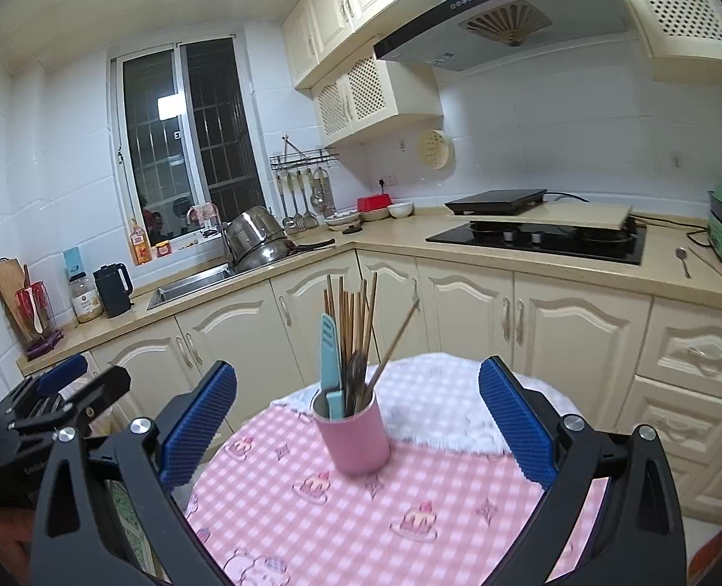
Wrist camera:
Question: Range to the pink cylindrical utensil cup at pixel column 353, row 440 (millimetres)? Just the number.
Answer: 329

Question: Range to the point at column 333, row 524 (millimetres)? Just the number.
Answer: 284

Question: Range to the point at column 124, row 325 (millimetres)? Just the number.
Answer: 916

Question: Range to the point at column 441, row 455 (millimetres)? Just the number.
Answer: 355

